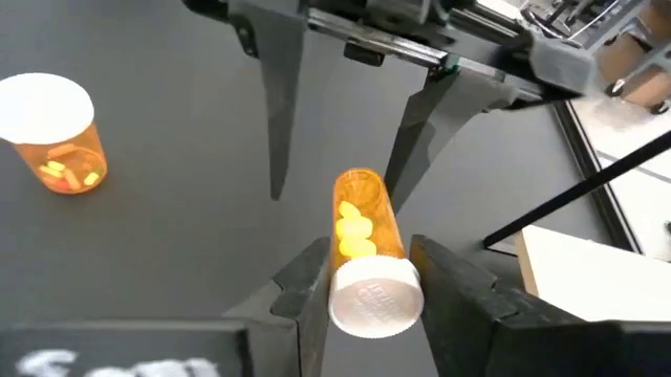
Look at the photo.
Distance (the orange bottle @ (x=365, y=249), the spot at pixel (x=92, y=59)) (centimeters) = 31.1
depth at the orange bottle @ (x=365, y=249) (centimeters) = 9.8
distance from the spot at pixel (x=5, y=281) to the spot at pixel (x=372, y=249) (centimeters) = 21.8
